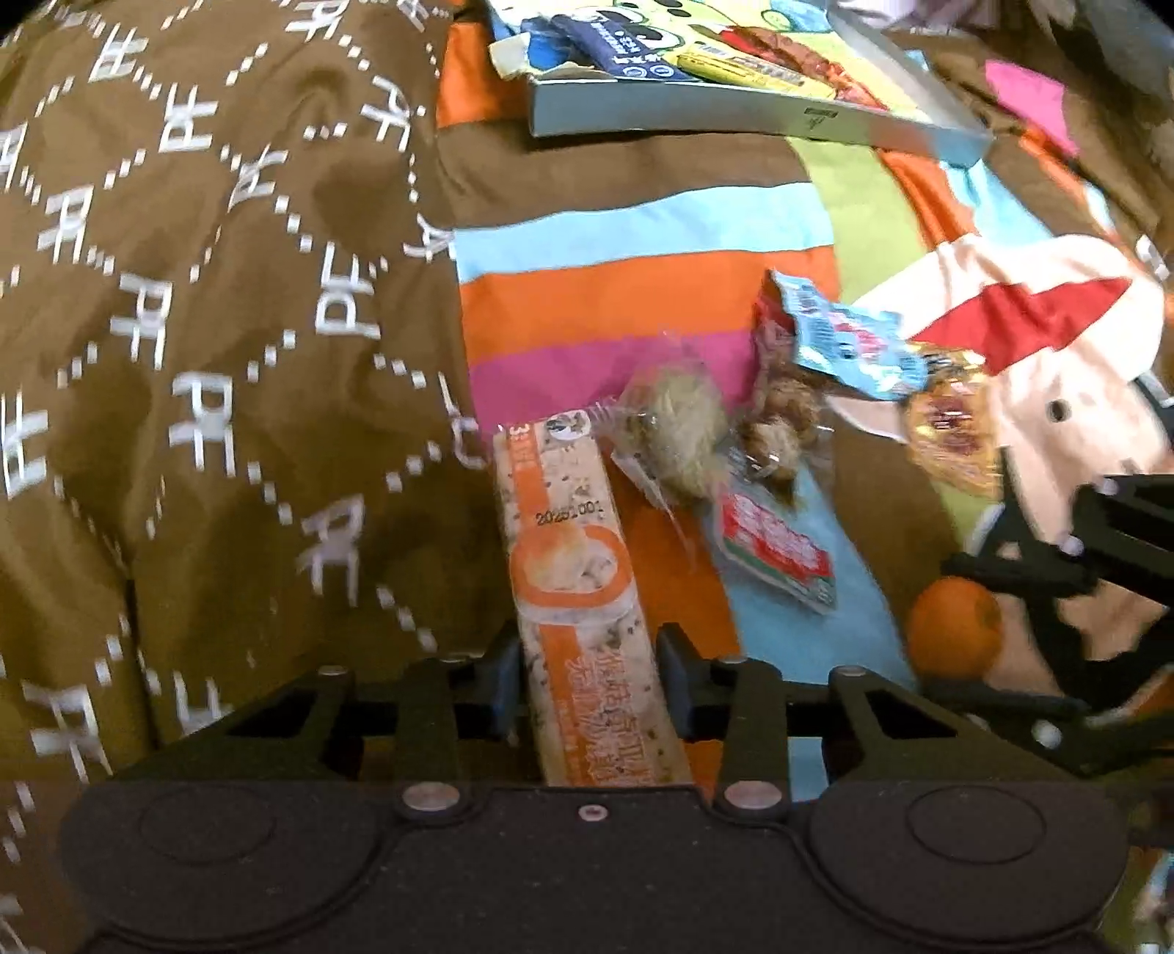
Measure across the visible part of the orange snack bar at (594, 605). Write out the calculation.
True size ≈ 3.2 cm
Opposite edges: (519, 627), (638, 593)
Size in the image = sqrt((638 - 519)^2 + (627 - 593)^2) = 124 px
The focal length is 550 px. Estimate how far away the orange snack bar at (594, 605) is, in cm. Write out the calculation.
Depth = focal length * true size / size in the image = 550 * 3.2 / 124 = 14.2 cm
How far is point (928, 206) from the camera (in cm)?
27.4
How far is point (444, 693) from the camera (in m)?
0.09
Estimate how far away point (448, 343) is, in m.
0.21
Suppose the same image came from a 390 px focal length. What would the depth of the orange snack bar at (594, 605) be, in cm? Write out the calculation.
Depth = focal length * true size / size in the image = 390 * 3.2 / 124 = 10.1 cm
